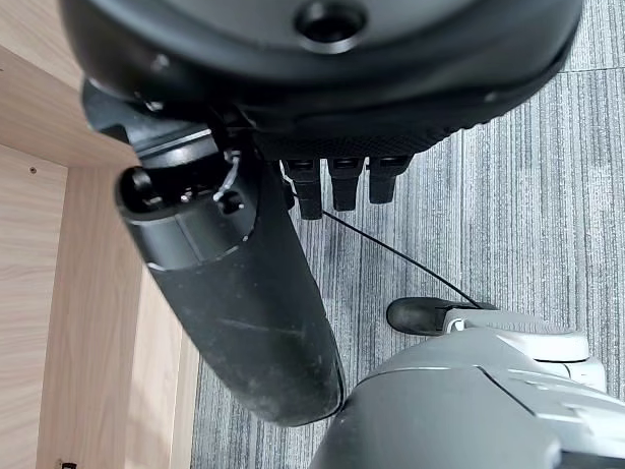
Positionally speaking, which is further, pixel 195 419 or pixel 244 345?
pixel 195 419

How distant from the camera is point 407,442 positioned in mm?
78

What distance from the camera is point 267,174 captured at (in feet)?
0.22

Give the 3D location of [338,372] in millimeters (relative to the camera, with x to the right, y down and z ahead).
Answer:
(9, 48, 105)

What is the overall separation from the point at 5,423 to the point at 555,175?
0.94 m

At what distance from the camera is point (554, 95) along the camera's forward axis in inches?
21.72

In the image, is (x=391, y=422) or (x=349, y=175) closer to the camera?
(x=391, y=422)

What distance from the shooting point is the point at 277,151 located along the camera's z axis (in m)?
0.07

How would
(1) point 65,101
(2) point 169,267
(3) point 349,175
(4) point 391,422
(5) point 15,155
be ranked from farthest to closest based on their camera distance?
(5) point 15,155 > (1) point 65,101 > (3) point 349,175 > (4) point 391,422 > (2) point 169,267

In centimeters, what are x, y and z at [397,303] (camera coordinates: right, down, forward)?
(14.7, 11.9, 52.5)

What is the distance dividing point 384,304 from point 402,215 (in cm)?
16.7

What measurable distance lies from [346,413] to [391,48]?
4.06 inches

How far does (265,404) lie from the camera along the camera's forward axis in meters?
0.09

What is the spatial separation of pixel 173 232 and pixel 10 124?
0.46 metres

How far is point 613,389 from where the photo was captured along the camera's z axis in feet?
1.54

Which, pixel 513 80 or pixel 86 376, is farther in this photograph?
pixel 86 376

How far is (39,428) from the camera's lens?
471mm

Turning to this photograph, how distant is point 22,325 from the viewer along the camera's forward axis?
452mm

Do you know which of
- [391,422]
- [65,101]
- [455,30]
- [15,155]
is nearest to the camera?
[455,30]

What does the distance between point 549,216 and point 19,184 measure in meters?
0.83

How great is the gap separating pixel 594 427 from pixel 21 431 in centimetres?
67.0

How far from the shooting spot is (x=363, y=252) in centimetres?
57.0

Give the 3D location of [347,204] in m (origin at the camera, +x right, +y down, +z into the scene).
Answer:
(0.018, -0.015, 0.162)
